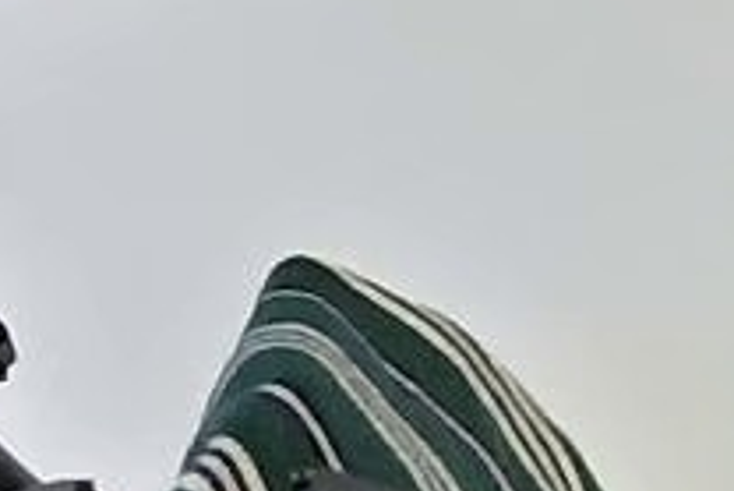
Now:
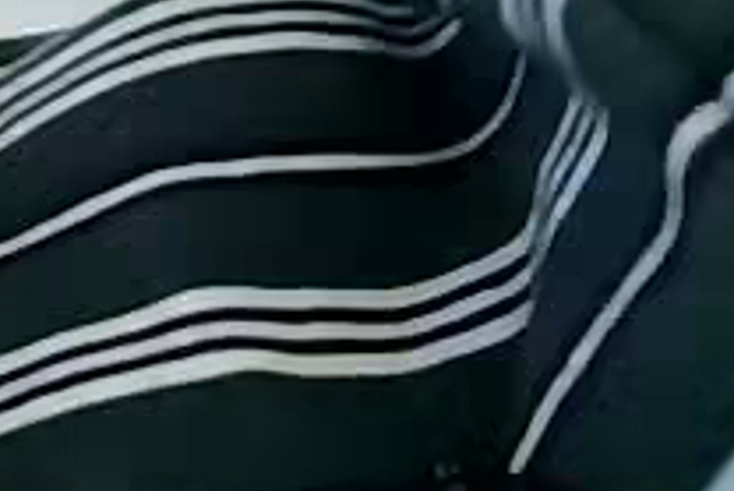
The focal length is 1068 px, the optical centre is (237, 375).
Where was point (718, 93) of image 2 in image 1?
moved
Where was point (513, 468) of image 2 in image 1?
moved
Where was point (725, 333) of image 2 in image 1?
moved
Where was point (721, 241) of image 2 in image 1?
moved
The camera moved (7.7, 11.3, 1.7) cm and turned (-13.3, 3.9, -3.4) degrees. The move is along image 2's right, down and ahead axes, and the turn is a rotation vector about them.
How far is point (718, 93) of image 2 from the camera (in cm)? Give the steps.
In image 1: it moved, so can't triangulate
Depth ≈ 8.1 cm
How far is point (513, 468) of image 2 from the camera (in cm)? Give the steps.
In image 1: it moved, so can't triangulate
Depth ≈ 9.6 cm
